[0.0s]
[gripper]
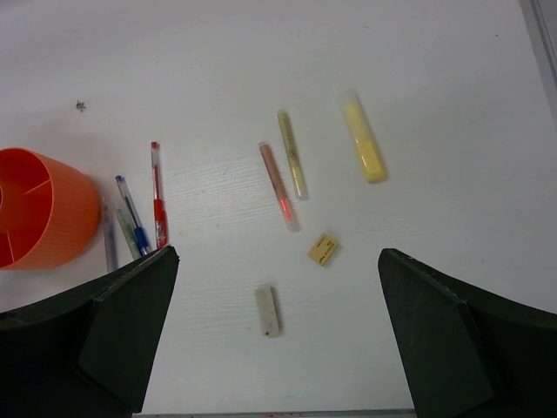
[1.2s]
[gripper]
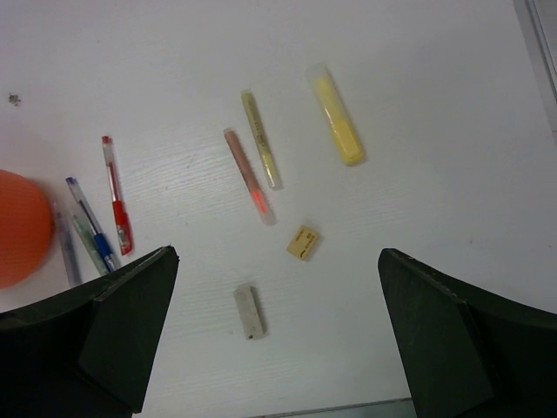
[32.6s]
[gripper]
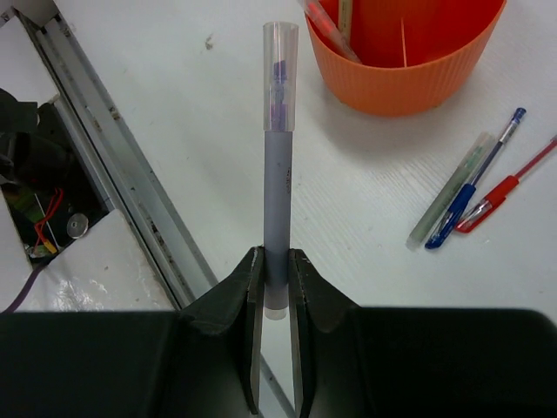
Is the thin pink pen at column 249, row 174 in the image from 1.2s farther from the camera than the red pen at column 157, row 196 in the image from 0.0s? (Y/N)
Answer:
N
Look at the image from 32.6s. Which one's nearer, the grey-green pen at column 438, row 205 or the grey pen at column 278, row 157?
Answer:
the grey pen
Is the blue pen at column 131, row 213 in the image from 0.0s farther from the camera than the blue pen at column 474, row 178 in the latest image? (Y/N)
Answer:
Y
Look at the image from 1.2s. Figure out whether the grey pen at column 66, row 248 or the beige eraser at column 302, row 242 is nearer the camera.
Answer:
the beige eraser
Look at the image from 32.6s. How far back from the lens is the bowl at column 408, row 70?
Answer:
around 23.8 cm
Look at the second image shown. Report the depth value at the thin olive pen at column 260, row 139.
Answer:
around 38.3 cm
